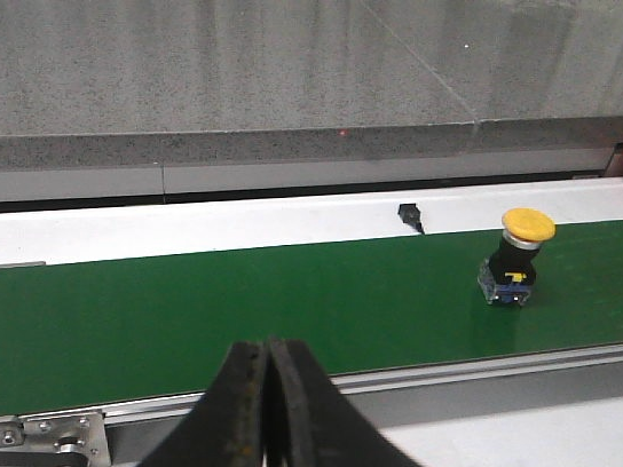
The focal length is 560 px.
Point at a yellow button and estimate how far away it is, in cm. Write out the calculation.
Location: (527, 223)
Edges: (504, 224), (554, 224)
Span in the image = 554 - 504 = 50 px
Real span ≈ 3.7 cm
Distance from the camera = focal length × real span / span in the image = 560 × 3.7 / 50 = 41.4 cm
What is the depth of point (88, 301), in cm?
44.6
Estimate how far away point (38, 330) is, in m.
0.422
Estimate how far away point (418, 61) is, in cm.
81.3
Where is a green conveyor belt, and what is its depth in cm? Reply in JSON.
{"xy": [25, 340], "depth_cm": 41.3}
